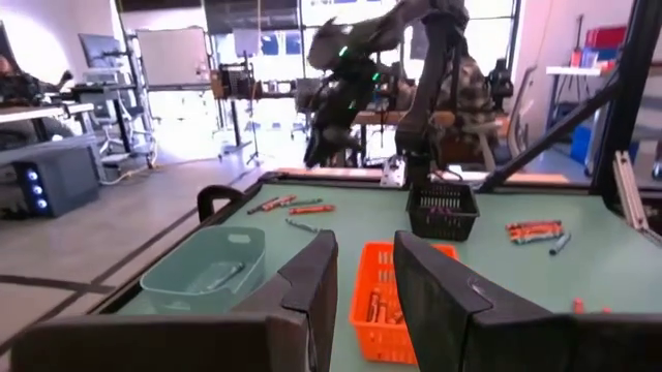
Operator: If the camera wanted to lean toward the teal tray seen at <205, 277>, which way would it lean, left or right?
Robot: left
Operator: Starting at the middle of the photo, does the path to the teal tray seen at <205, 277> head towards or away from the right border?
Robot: away from
